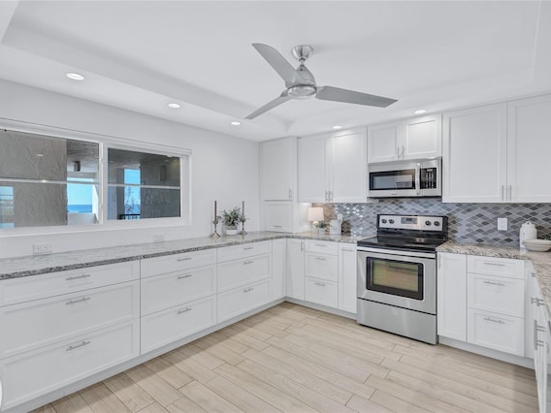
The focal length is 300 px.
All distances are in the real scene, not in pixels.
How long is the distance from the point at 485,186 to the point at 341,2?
89.7 inches

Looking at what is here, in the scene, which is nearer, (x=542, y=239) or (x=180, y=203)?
(x=542, y=239)

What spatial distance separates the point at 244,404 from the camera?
2.08 m

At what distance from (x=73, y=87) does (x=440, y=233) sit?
3802 mm

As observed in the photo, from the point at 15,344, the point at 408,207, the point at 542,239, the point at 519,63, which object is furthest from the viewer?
the point at 408,207

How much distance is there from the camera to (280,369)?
250 centimetres

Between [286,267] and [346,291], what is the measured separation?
89cm

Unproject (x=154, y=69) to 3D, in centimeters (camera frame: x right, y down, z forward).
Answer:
(-97, -110, 245)

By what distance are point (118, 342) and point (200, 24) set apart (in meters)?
2.36

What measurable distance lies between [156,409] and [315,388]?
1.11 meters

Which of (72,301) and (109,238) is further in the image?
(109,238)

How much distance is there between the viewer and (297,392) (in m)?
2.21

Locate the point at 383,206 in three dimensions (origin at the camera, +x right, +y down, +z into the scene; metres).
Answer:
(1.37, -0.01, 3.84)

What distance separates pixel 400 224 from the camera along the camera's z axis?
12.0 feet

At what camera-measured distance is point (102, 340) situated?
2.29 m

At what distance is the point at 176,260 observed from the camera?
9.16ft

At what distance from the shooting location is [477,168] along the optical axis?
2945 millimetres

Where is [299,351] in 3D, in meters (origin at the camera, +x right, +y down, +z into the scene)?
(0.22, 1.33, 2.80)

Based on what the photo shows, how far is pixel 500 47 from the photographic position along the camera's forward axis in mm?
2092

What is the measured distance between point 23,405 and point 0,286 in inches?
32.0

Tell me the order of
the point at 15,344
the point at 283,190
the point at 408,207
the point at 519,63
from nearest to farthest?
the point at 15,344
the point at 519,63
the point at 408,207
the point at 283,190

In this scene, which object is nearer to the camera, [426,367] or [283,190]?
[426,367]

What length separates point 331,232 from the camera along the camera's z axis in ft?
13.6
